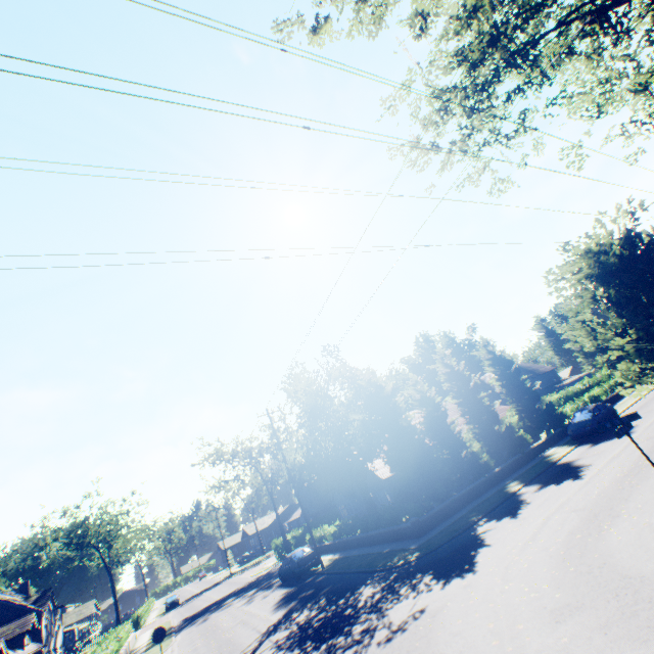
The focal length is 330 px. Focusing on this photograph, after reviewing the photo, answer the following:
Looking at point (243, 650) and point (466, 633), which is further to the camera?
point (243, 650)

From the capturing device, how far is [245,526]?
7594 cm

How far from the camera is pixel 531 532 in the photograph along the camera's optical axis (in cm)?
1134

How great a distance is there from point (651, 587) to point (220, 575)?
271 ft

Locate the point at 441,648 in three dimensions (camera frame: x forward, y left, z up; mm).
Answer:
(7457, -2622, -7329)

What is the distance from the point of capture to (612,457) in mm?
15430

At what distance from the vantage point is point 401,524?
767 inches

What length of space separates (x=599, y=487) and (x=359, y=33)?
20077mm

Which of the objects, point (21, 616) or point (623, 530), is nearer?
point (623, 530)

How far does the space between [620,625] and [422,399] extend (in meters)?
20.0

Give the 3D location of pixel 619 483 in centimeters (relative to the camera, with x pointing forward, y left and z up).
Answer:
(1186, -1062, -569)

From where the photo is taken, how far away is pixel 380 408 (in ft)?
77.7

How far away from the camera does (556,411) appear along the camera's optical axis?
95.8 feet

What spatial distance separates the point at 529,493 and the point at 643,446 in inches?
210

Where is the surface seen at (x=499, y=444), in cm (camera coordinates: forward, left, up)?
(2452, -1291, -877)

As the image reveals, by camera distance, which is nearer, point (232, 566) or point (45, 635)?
point (45, 635)

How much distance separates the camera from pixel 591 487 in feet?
42.2

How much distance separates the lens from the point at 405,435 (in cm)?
2291

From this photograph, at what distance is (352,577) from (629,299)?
17882 millimetres

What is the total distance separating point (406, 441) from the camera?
75.2 feet

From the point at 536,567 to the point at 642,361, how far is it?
21.1 feet

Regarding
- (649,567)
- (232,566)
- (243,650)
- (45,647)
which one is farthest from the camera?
(232,566)

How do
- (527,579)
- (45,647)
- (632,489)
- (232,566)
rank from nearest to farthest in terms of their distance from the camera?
(527,579), (632,489), (45,647), (232,566)
